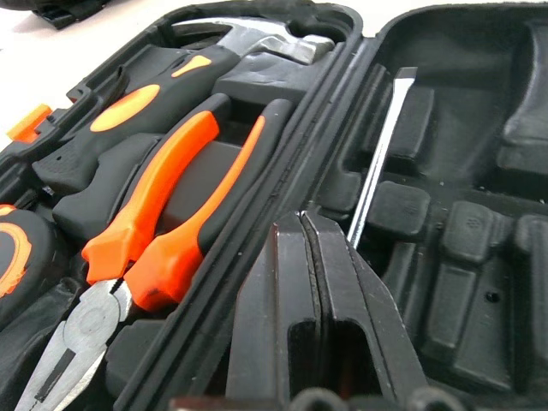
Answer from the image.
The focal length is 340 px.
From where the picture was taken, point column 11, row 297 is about 10.8 cm away.
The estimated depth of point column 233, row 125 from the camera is 15.6 cm.
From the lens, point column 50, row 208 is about 14.7 cm away.
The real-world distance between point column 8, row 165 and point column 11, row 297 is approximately 6.9 cm.
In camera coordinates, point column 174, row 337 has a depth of 8.9 cm.
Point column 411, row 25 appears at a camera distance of 15.8 cm.
